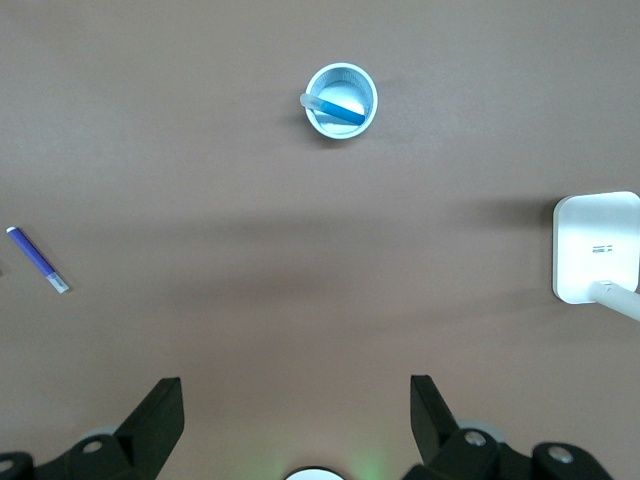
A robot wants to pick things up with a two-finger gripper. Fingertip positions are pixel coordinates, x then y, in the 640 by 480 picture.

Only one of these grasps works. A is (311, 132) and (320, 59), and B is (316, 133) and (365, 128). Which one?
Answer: A

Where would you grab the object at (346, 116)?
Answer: [[295, 104], [348, 102]]

